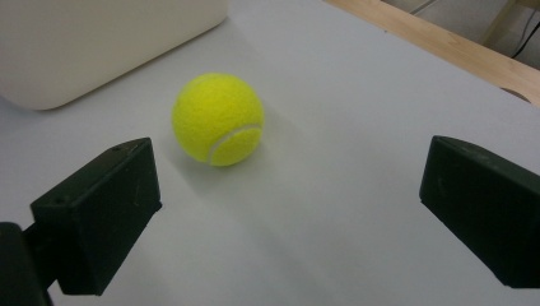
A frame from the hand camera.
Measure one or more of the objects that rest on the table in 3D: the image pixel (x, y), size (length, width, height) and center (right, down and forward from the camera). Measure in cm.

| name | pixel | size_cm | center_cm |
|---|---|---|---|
| yellow tennis ball | [218, 119] | [5.9, 4.5, 6.5] | [-3.5, -1.5, 19.9] |

